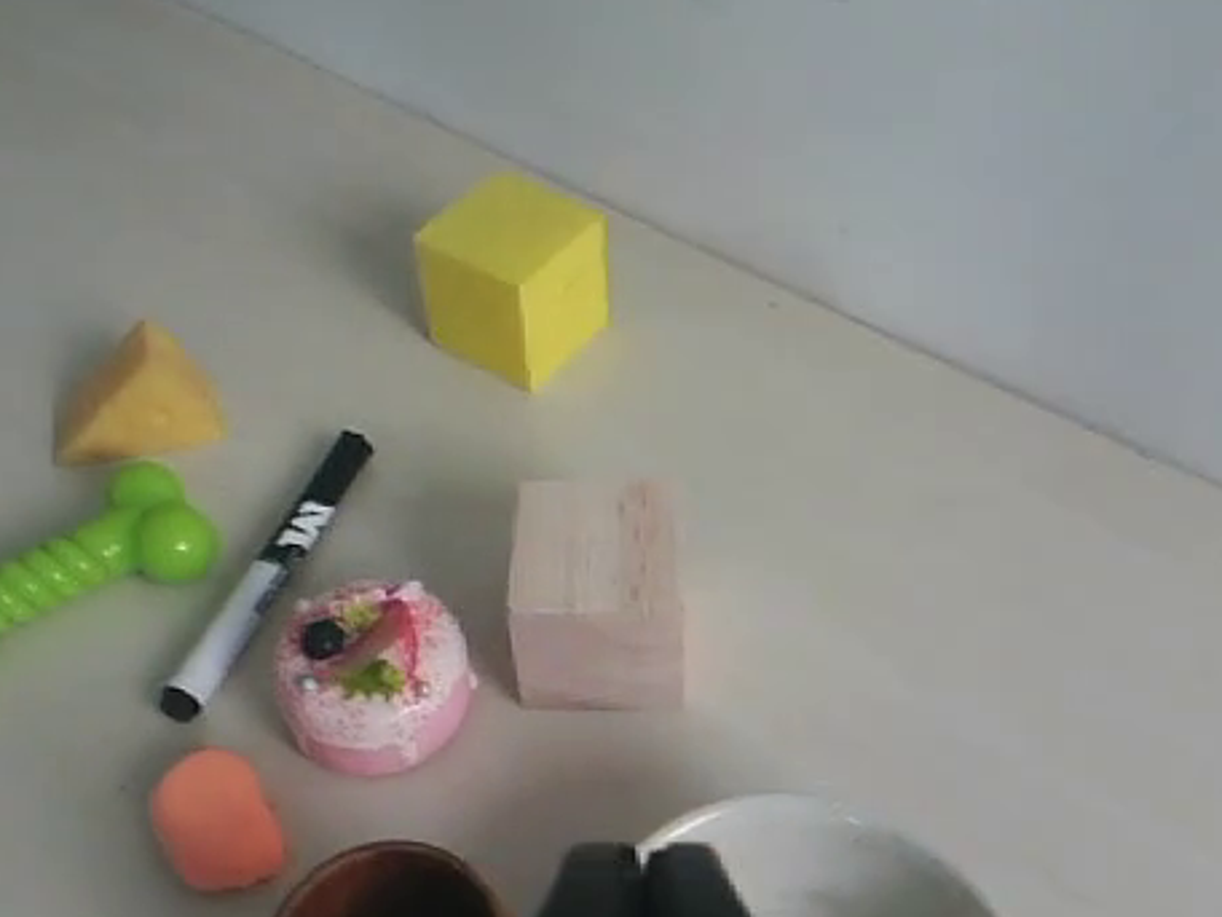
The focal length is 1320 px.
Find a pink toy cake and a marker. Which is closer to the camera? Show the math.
Pink toy cake: pixel (376, 679), depth ≈ 44.0 cm
Marker: pixel (293, 540), depth ≈ 52.5 cm
Comparison: 44.0 < 52.5
Closer to the camera: pink toy cake
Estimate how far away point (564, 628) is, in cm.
44.5
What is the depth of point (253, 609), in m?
0.51
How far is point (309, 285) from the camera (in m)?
0.65
